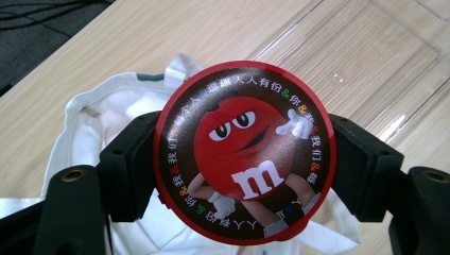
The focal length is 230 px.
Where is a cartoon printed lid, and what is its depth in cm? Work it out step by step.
Location: (244, 143)
Opposite edges: (154, 153), (335, 153)
Size in pixels = 335 - 154 = 181 px
Real size ~ 6.0 cm
Distance = focal length * real size / size in pixels = 230 * 6.0 / 181 = 7.6 cm
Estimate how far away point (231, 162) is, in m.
0.072
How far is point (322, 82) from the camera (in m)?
0.324
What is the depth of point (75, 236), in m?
0.045
